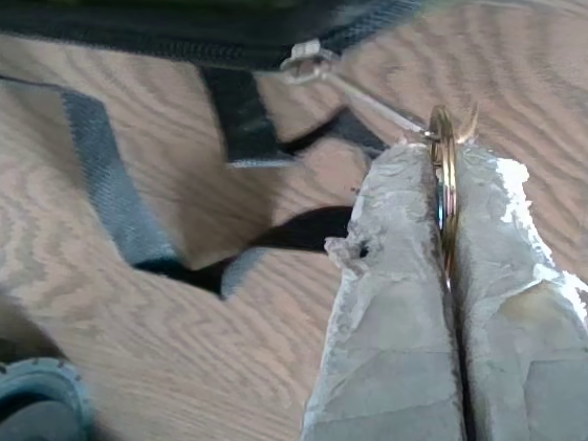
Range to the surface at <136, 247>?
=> 0.408 metres.
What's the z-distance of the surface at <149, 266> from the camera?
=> 0.415 metres.
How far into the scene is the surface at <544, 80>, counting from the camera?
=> 0.260 metres.
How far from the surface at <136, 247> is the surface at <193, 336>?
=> 0.069 metres.
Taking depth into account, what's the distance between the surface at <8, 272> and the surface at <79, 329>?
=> 0.068 metres.
